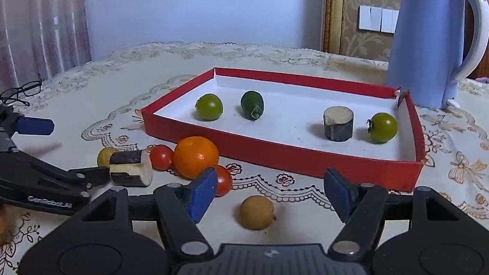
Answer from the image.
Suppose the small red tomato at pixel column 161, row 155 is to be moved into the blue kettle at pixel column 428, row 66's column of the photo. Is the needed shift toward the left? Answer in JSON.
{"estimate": "no"}

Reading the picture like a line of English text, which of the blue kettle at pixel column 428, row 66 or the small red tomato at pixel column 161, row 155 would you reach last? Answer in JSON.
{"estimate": "the blue kettle"}

